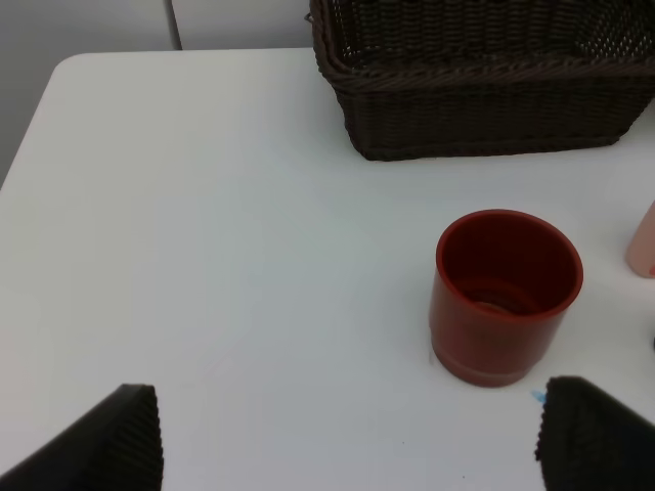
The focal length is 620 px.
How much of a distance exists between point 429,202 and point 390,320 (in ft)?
0.423

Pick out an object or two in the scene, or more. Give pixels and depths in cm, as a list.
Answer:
- red cup (508, 297): 44.3 cm

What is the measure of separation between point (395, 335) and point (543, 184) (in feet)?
0.694

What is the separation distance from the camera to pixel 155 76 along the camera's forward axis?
636mm

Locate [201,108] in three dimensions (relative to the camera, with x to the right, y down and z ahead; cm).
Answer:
(-12.8, -13.7, 60.5)

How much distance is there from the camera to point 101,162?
1.811 feet

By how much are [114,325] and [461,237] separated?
24.9cm

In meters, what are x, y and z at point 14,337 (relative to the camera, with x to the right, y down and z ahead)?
(-0.220, 0.061, 0.434)

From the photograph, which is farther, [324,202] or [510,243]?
[324,202]

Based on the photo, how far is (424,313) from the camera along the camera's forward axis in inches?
18.01

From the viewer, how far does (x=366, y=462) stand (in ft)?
1.270

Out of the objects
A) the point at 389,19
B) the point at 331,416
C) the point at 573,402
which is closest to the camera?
the point at 573,402

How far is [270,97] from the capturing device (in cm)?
61.8

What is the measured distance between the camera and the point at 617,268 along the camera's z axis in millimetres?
491

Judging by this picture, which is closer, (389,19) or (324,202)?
(324,202)

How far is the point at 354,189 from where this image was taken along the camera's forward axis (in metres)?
0.537

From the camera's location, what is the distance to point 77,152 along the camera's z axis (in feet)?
1.835

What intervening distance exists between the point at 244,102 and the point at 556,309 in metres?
0.382
